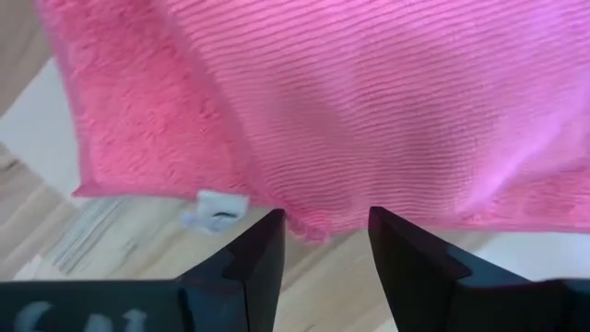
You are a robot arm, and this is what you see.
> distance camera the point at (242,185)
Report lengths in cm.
12.1 cm
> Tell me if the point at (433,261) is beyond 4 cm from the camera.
Yes
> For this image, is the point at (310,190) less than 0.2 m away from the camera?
Yes
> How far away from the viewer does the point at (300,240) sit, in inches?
5.1 in
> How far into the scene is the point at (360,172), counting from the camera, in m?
0.111 m
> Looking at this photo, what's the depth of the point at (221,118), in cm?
11.5 cm
